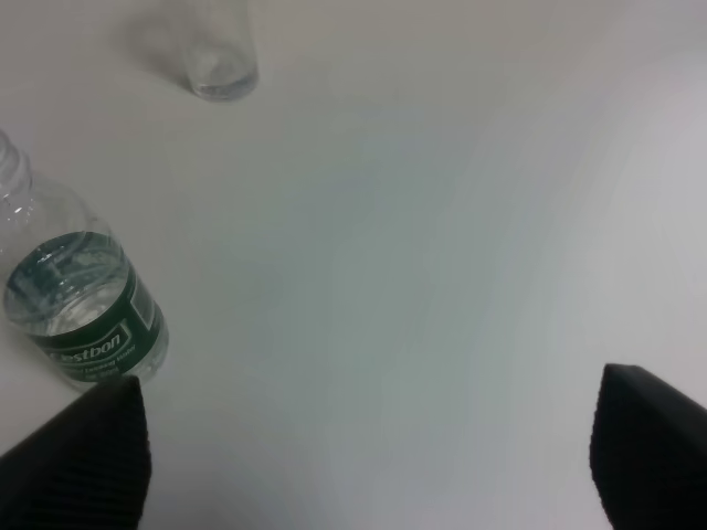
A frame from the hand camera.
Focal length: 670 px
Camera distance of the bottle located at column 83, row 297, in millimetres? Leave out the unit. 304
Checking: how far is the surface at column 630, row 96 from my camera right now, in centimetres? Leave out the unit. 50.2
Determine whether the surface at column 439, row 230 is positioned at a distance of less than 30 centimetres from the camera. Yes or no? no
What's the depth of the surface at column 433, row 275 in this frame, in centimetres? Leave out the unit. 40.6
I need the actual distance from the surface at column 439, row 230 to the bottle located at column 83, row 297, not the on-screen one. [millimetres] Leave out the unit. 217
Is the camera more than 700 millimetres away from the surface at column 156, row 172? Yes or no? no
